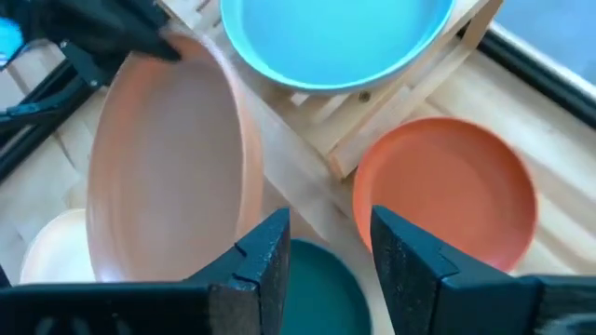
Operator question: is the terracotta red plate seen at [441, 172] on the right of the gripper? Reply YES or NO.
YES

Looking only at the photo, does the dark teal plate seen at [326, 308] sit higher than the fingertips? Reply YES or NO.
NO

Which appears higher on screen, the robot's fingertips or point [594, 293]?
the robot's fingertips

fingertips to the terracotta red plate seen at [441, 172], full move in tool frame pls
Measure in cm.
15.8 cm right, 7.9 cm down and 24.6 cm forward

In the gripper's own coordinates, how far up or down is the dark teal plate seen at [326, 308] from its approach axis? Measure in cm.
22.9 cm down

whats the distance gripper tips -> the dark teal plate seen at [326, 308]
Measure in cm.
29.3 cm

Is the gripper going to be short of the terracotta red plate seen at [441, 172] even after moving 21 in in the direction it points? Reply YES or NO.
NO

